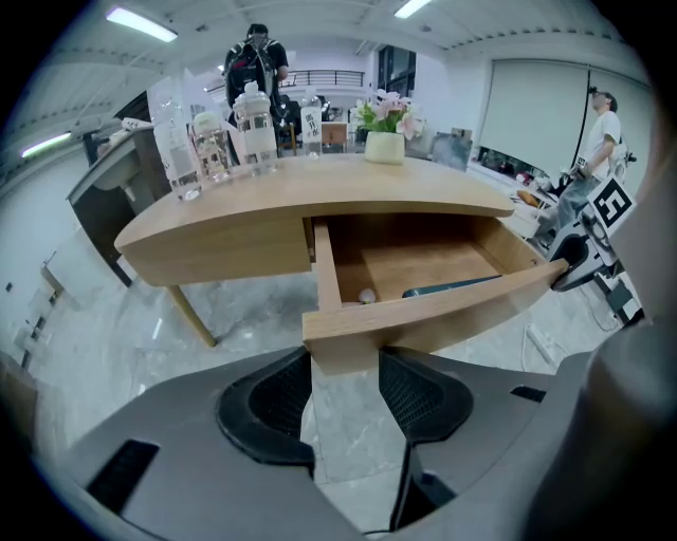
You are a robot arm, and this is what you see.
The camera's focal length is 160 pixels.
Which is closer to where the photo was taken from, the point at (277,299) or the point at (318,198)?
the point at (318,198)
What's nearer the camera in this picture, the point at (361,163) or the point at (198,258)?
the point at (198,258)
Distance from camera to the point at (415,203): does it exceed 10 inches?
nope
